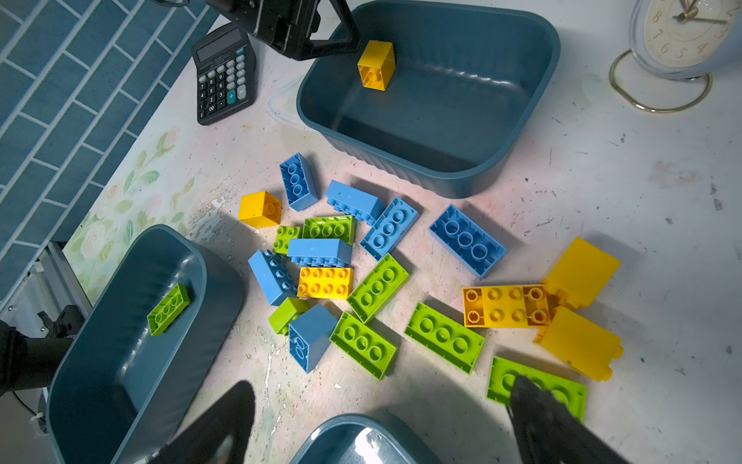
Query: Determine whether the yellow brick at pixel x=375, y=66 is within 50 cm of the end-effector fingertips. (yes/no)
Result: Yes.
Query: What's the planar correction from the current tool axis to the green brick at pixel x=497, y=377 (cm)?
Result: 9.8 cm to the right, 9.7 cm down.
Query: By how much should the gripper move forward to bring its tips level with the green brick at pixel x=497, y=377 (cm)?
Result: 7.9 cm.
